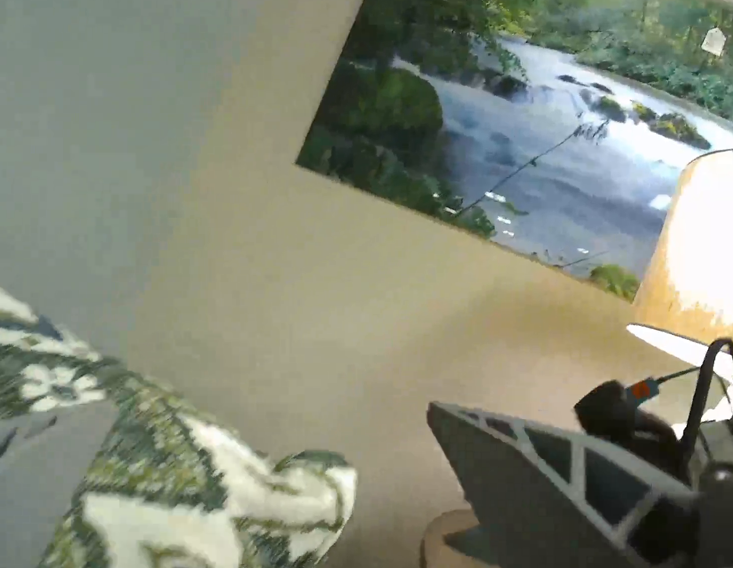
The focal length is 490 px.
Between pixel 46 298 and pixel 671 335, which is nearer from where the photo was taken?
pixel 671 335

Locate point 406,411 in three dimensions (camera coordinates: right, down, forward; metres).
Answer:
(0.119, 0.354, 1.386)

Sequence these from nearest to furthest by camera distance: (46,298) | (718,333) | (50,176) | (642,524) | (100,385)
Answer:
(642,524), (100,385), (718,333), (50,176), (46,298)

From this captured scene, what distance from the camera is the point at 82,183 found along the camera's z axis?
44.74 inches

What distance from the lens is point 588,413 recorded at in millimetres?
360

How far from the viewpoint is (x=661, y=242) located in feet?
2.68

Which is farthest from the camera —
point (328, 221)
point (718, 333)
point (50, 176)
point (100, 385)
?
point (328, 221)

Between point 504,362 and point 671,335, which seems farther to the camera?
point 504,362

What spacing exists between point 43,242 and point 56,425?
1260 millimetres

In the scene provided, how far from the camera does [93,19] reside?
0.97 metres

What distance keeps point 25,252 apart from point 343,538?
3.928ft

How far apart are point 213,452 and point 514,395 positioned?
115.6 centimetres

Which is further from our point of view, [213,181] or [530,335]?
[213,181]

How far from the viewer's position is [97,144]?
113.2cm

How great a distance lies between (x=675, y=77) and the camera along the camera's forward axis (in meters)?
1.23

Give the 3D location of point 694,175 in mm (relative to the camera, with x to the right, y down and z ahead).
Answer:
(516, -166, 767)

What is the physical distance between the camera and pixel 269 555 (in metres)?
0.28

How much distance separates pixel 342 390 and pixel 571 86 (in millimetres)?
1029

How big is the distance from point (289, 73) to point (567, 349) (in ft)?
3.67

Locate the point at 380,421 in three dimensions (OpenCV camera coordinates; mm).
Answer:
(51, 392, 1405)

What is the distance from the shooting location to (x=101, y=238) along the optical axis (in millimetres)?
1276

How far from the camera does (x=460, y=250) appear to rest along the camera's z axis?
1.36 metres

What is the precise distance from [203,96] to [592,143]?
110.3 cm
